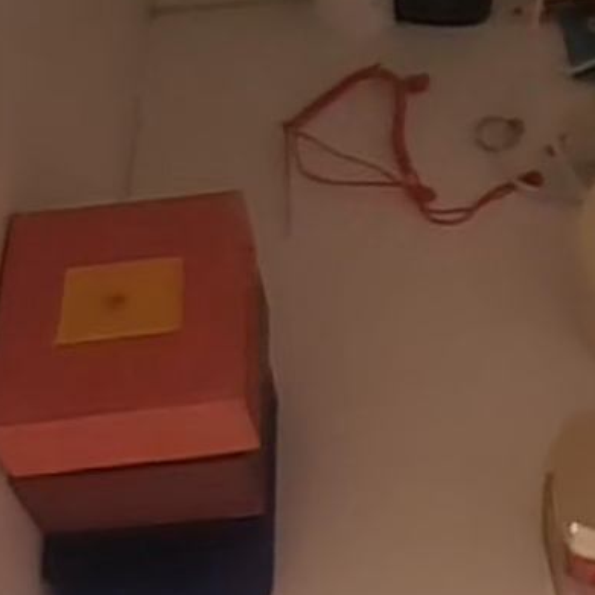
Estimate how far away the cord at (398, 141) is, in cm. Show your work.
Endpoints: (283, 179), (543, 174)
Actual size ≈ 12.1 cm
Size in pixels = √((543 - 283)² + (179 - 174)²) = 260 px
Focal length ≈ 1180 px
Depth = focal length × actual size / size in pixels = 1180 × 12.1 / 260 = 54.9 cm
